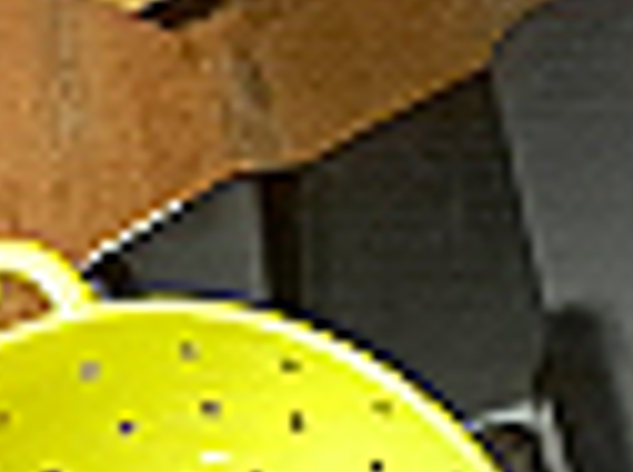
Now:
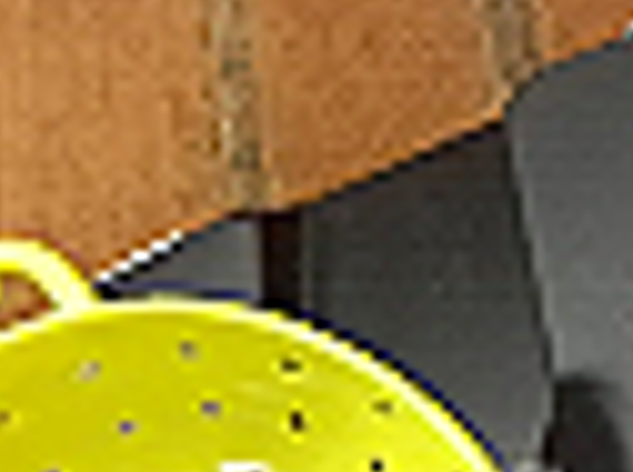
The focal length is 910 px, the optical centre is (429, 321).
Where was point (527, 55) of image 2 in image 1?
[517, 0]
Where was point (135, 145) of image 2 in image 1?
[140, 118]
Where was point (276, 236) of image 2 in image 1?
[276, 196]
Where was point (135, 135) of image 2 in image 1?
[140, 108]
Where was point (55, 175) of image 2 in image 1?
[65, 156]
